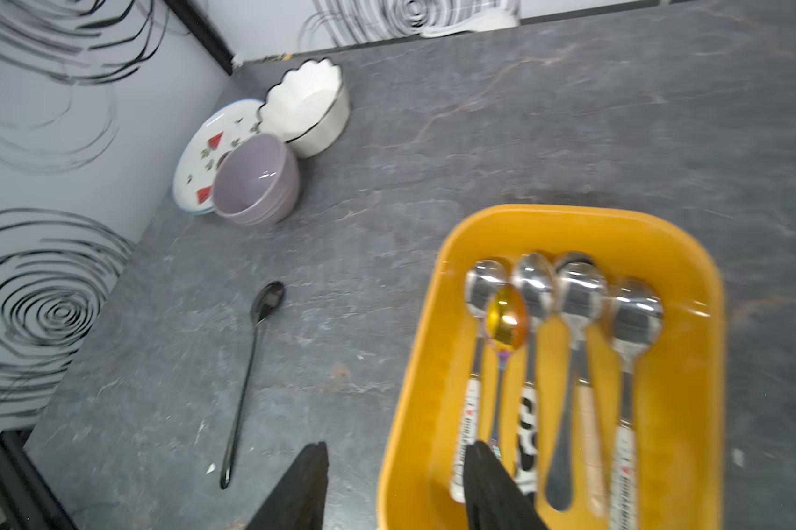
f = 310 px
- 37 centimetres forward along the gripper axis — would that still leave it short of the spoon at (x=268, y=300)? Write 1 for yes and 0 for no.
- 0
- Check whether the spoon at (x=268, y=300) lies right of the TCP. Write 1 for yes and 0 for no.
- 0
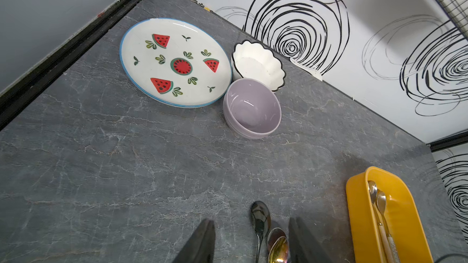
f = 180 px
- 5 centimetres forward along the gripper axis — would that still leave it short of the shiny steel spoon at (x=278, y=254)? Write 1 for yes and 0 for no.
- 1
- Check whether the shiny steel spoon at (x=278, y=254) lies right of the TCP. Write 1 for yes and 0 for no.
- 1
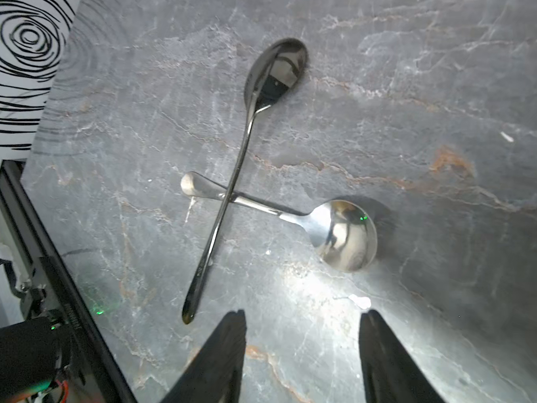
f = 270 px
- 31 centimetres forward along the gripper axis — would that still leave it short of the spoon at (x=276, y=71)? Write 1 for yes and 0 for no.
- 0
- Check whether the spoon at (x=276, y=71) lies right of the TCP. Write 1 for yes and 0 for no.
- 0
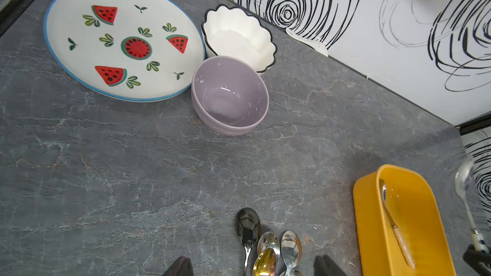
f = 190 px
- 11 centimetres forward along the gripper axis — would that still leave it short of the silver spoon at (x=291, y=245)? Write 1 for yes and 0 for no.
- 1
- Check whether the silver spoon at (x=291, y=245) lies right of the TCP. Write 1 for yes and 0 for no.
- 1
